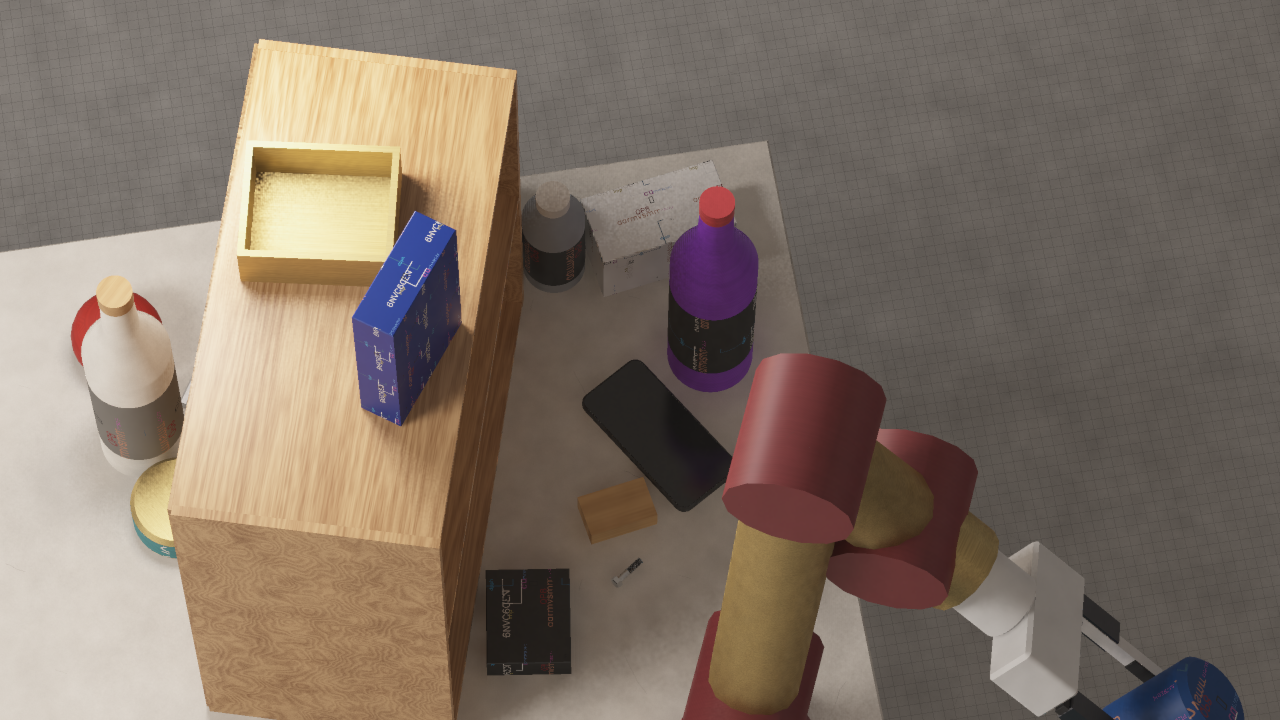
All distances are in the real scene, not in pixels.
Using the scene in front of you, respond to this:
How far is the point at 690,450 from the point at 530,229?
0.786 ft

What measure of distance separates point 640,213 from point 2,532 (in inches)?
24.62

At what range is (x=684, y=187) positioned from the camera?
443.9 centimetres

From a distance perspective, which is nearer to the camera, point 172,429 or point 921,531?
point 921,531

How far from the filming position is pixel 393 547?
391.2 cm

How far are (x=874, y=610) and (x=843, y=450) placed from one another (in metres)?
1.64

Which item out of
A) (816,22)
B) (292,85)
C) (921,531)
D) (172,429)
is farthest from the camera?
(816,22)

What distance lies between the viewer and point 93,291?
4.47 m

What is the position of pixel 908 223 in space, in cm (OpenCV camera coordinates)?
(29.1, -14.8, 542.4)

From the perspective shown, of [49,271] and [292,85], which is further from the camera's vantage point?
[49,271]

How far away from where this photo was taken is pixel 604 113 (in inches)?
215.63

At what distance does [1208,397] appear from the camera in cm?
534.0

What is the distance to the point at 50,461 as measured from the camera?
4.40 m

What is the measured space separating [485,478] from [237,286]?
0.47 meters

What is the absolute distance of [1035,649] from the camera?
12.613ft

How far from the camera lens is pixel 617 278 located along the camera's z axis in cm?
444.6

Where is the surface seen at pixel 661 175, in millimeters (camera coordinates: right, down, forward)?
(19, -164, 4444)
